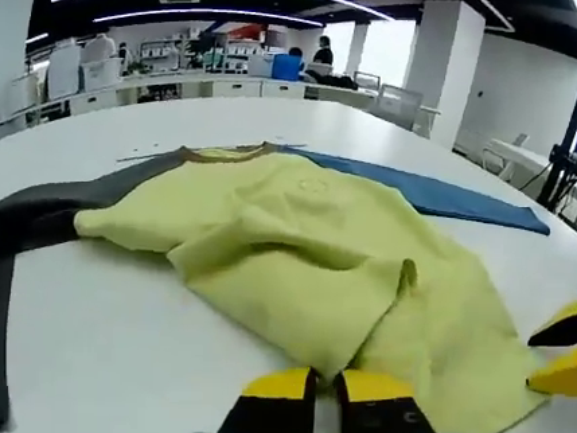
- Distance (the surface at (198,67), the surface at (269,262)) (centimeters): 615
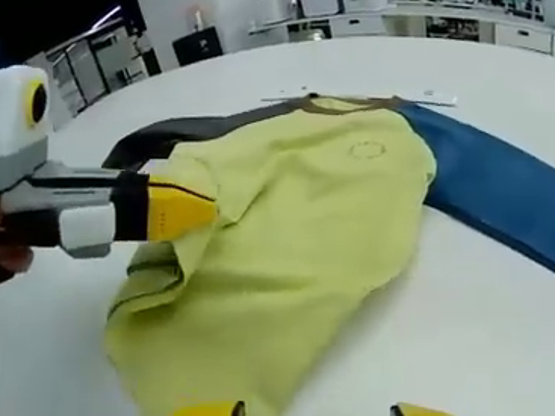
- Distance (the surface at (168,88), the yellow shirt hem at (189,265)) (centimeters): 93
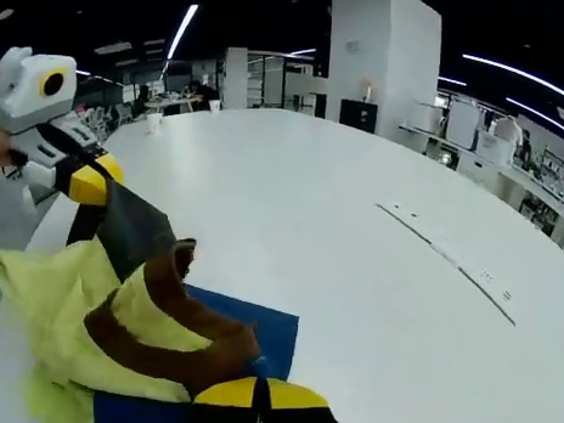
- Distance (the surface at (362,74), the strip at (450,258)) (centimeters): 282
